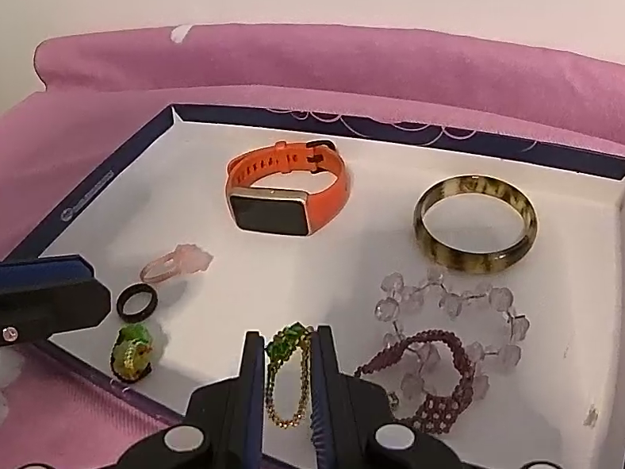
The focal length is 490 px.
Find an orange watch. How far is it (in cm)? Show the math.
Location: (282, 212)
Edges: (226, 188), (349, 188)
Size in pixels = 349 - 226 = 123 px
Real size ~ 6.3 cm
Distance from the camera = focal length * real size / size in pixels = 490 * 6.3 / 123 = 25.1 cm
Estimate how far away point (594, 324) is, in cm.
17.2
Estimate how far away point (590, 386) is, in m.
0.15
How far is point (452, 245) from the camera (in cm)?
22.1
